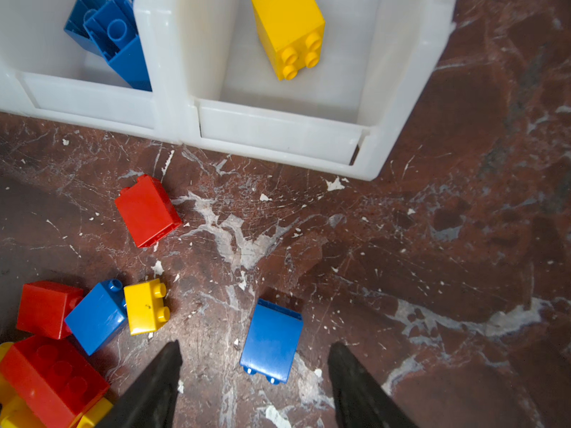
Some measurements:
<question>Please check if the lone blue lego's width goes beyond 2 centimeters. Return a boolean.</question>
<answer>true</answer>
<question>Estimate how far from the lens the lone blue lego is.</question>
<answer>15.4 centimeters</answer>
